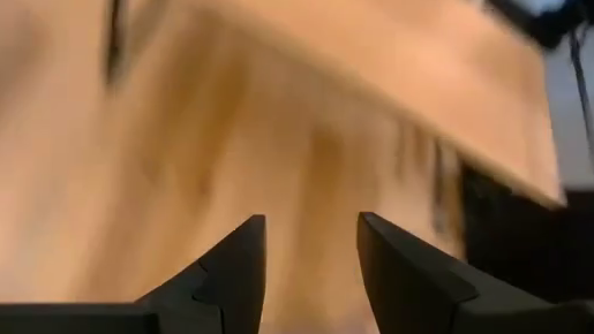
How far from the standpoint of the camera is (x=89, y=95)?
1.003 feet

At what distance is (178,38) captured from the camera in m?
0.36

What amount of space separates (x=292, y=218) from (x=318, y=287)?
7.0 centimetres

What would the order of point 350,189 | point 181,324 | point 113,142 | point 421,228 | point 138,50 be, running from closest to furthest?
point 181,324
point 113,142
point 138,50
point 350,189
point 421,228

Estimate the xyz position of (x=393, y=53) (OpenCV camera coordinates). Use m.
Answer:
(0.073, -0.086, 0.288)

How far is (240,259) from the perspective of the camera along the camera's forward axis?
0.245ft

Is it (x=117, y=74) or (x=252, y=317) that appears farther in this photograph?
(x=117, y=74)

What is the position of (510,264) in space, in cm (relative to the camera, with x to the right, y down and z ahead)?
(25.3, 11.6, 45.6)

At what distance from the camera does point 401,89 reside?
0.28 metres

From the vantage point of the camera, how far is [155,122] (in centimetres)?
32.7

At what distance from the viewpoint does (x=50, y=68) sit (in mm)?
296

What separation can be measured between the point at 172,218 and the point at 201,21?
0.21 metres

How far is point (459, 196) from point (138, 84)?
1.376 feet

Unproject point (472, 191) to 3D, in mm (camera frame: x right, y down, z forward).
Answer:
(231, 33, 507)

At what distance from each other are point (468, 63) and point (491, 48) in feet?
0.16

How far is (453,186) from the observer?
51.3 centimetres

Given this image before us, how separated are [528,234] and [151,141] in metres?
0.44

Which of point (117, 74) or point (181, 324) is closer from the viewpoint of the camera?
point (181, 324)

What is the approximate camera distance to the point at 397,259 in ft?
0.26

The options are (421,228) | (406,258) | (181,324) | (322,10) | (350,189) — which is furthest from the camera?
(421,228)

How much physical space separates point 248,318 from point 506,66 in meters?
0.38

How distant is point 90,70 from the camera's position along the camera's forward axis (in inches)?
12.28

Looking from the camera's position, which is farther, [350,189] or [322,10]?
[350,189]
